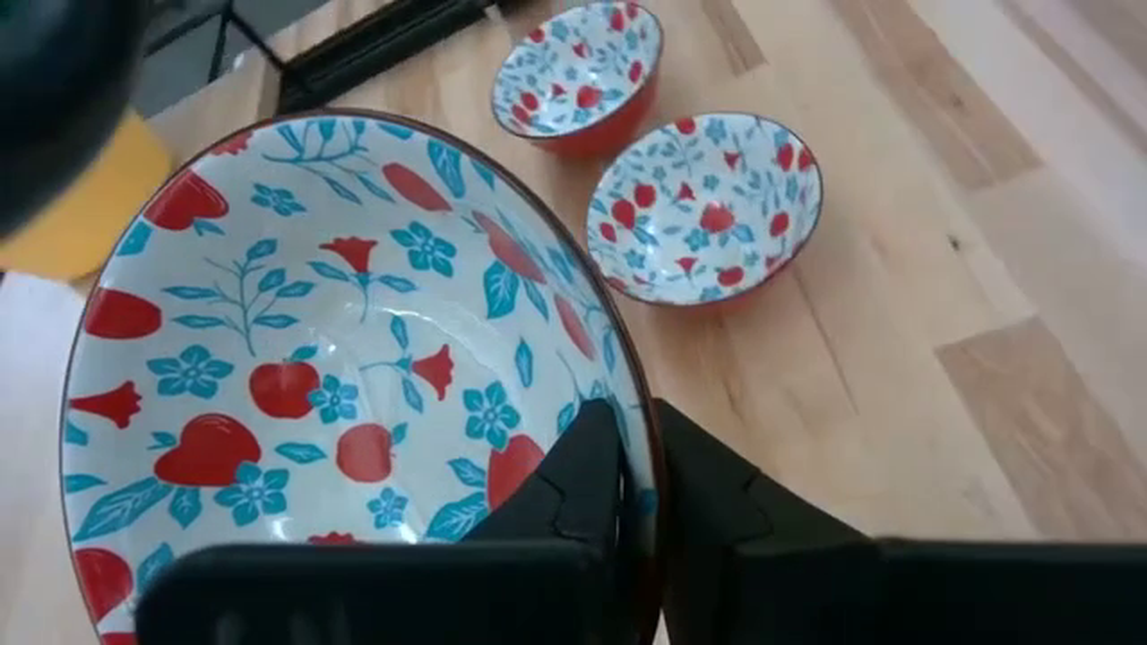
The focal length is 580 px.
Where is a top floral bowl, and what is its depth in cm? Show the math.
Pixel: (707, 196)
Edge pixels: (705, 115), (705, 301)
Apparent size = 301 - 115 = 186 px
Real size ≈ 10.3 cm
Distance from the camera = focal length · real size / apparent size = 580 · 10.3 / 186 = 32.1 cm
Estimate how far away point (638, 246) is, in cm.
34.0
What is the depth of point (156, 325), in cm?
12.8
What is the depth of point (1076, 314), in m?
0.258
